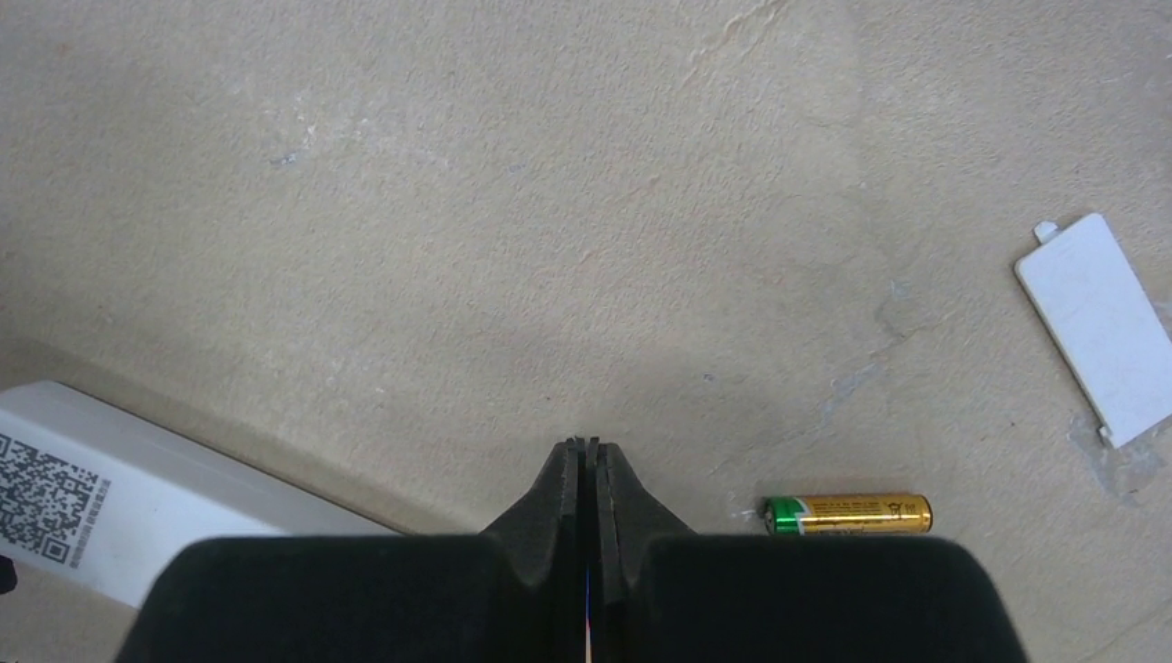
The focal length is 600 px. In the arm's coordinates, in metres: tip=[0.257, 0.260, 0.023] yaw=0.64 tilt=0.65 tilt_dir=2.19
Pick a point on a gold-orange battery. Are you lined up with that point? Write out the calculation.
Gold-orange battery: pixel (820, 514)
Where the gripper would land, going straight down: (589, 432)
Error right in the image ≈ 0.059 m
Error up in the image ≈ -0.021 m
Image right, in the arm's axes = (cos(yaw), sin(yaw)) = (cos(0.64), sin(0.64)) = (0.802, 0.597)
Image up, in the arm's axes = (-sin(yaw), cos(yaw)) = (-0.597, 0.802)
Move = error right · image right + error up · image up = 0.059 · (0.802, 0.597) + (-0.021) · (-0.597, 0.802) = (0.060, 0.018) m
New position = tip + move = (0.257, 0.260) + (0.060, 0.018) = (0.317, 0.278) m
Length of the move = √(0.060² + 0.018²) = 0.063 m
Lined up (within 0.02 m)? 0.063 ≥ 0.02, so no
